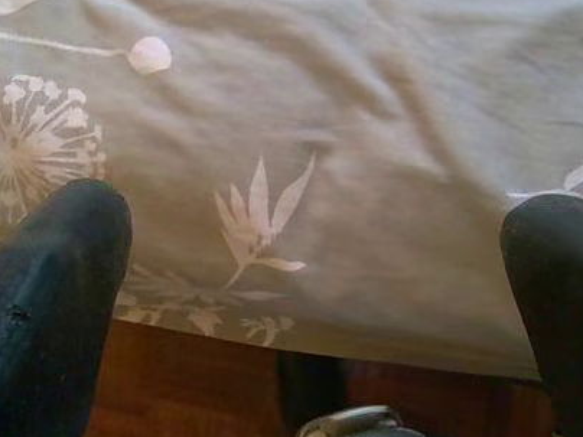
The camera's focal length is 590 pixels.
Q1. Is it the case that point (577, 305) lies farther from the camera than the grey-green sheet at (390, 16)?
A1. nope

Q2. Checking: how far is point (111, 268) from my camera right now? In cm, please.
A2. 9.1

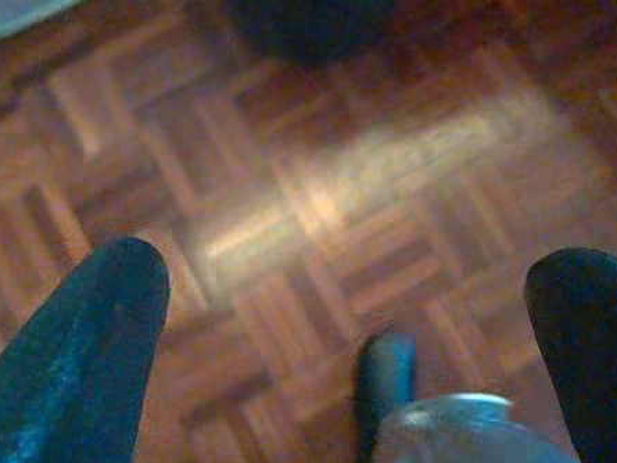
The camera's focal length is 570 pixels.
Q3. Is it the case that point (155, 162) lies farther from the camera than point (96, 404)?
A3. yep

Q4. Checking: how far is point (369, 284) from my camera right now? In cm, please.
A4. 66.2

